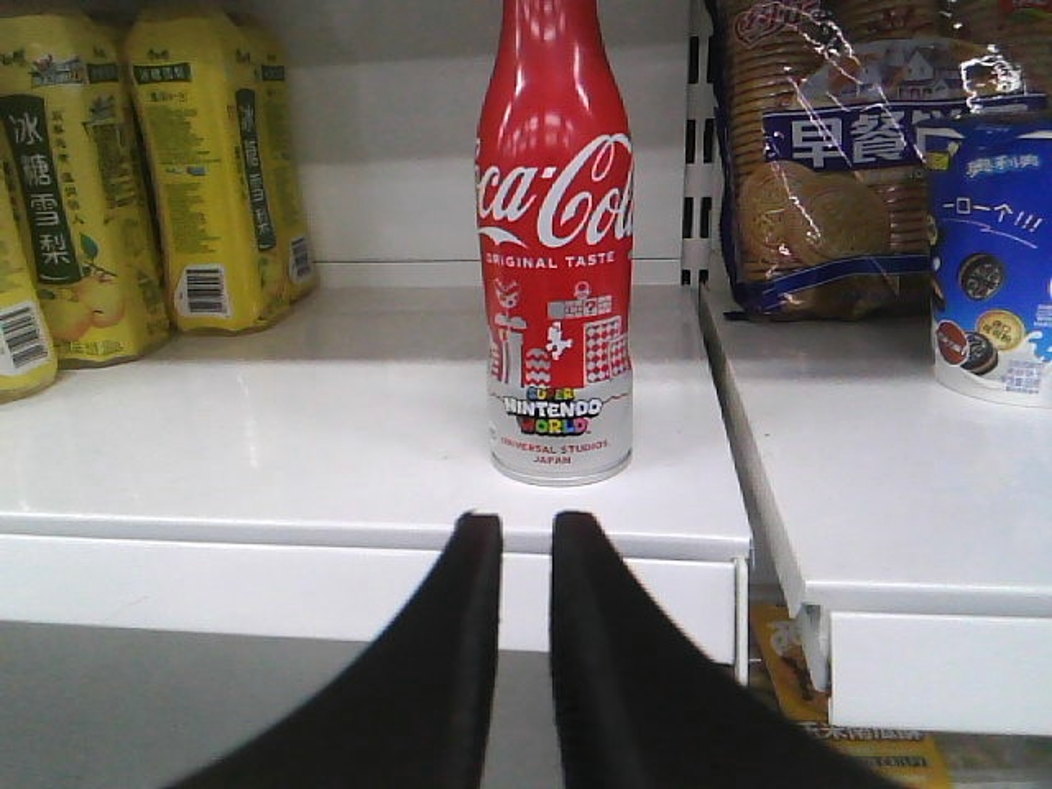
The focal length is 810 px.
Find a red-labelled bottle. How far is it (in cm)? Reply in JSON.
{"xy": [553, 148], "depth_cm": 24.2}
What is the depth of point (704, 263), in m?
0.559
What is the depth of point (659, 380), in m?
0.377
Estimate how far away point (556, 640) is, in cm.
9.8
